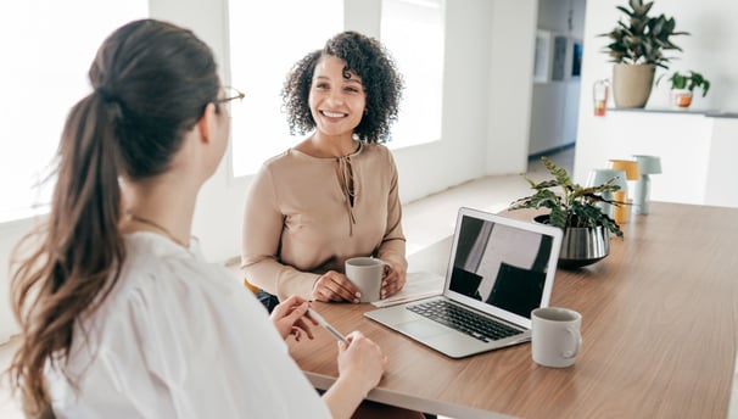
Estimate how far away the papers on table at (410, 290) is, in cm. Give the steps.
Opposite edges: (371, 303), (443, 288)
True size ≈ 18.1 cm
Size in the image = √((443 - 371)² + (303 - 288)²) = 74 px
Focal length ≈ 660 px
Depth = focal length × true size / size in the image = 660 × 18.1 / 74 = 161.4 cm
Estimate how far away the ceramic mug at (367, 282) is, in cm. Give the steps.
Opposite edges: (364, 257), (364, 303)
True size ≈ 10.6 cm
Size in the image = 303 - 257 = 46 px
Depth = focal length × true size / size in the image = 660 × 10.6 / 46 = 152.1 cm
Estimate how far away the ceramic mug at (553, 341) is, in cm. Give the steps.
Opposite edges: (555, 306), (555, 368)
True size ≈ 10.8 cm
Size in the image = 368 - 306 = 62 px
Depth = focal length × true size / size in the image = 660 × 10.8 / 62 = 115.0 cm
